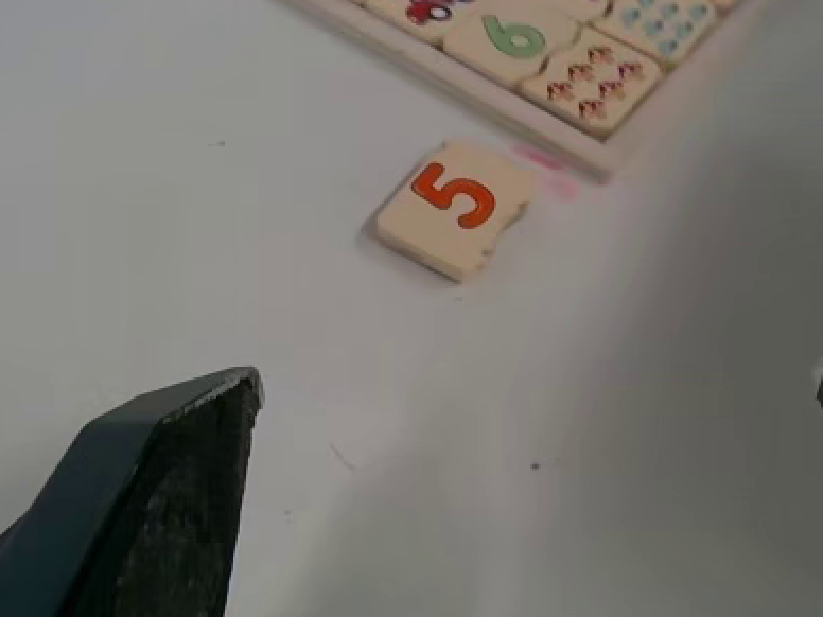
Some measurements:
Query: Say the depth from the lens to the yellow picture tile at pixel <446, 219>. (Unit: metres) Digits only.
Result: 0.199
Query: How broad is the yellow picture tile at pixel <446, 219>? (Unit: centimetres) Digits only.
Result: 2.7
